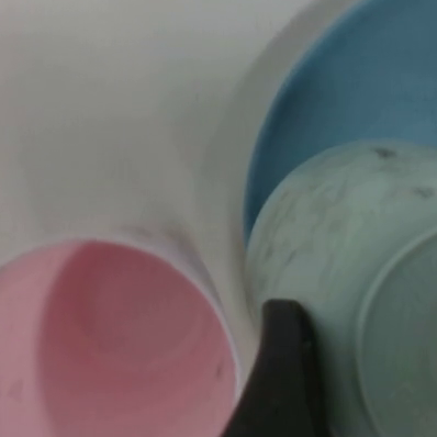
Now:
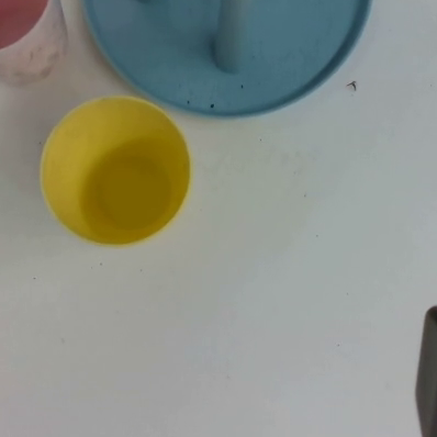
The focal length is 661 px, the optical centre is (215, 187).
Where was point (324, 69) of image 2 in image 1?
out of view
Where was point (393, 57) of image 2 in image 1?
out of view
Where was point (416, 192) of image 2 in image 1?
out of view
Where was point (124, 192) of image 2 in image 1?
out of view
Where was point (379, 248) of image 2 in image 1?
out of view
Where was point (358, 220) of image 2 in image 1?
out of view
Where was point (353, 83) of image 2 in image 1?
out of view
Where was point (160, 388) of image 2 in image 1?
out of view
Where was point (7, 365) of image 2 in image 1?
out of view
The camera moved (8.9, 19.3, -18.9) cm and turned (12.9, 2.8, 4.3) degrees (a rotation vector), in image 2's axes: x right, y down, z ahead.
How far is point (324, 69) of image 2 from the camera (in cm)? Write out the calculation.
Match in image 1: out of view, so can't triangulate
Estimated depth ≈ 44.5 cm
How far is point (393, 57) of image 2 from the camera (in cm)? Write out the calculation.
Match in image 1: out of view, so can't triangulate
Estimated depth ≈ 44.9 cm
